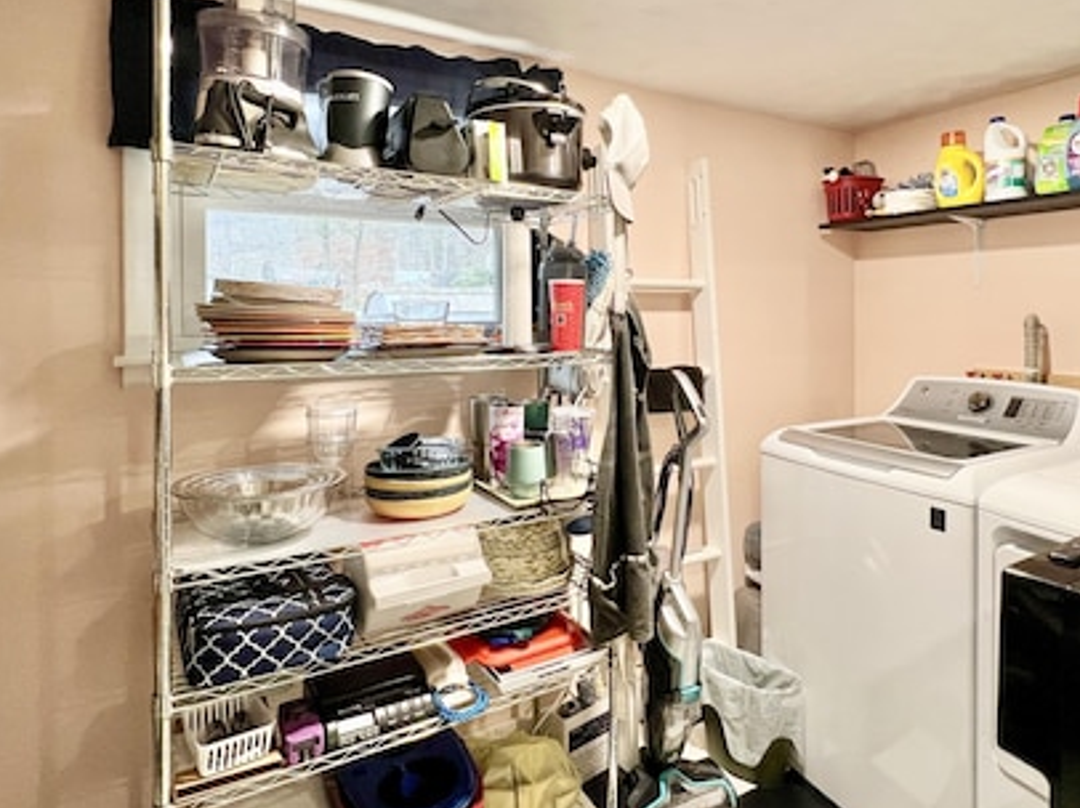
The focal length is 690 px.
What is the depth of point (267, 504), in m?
1.394
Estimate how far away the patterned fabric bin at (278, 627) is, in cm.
135.0
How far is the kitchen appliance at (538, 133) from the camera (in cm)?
161.9
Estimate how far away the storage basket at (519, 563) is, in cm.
171.1
